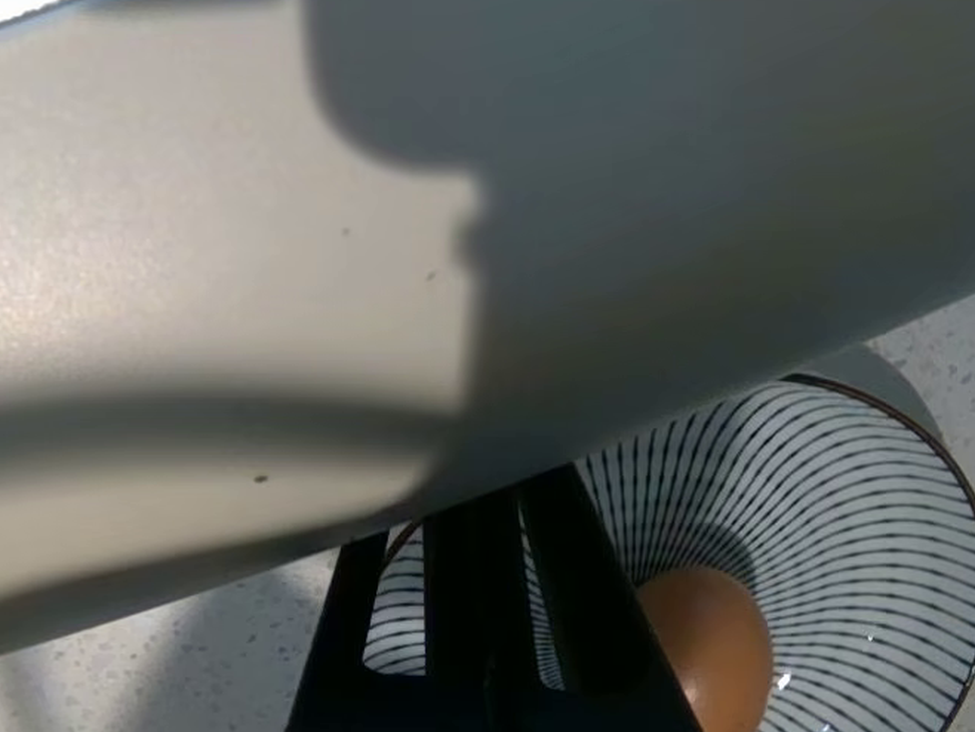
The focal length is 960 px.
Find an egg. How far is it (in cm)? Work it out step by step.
Location: (697, 600)
Opposite edges: (681, 569), (758, 726)
Size in pixels = sqrt((758 - 681)^2 + (726 - 569)^2) = 175 px
True size: about 4.2 cm
Depth = focal length * true size / size in pixels = 960 * 4.2 / 175 = 23.0 cm
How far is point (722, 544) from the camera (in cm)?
25.6
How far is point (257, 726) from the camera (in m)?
0.275
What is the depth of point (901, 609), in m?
0.267
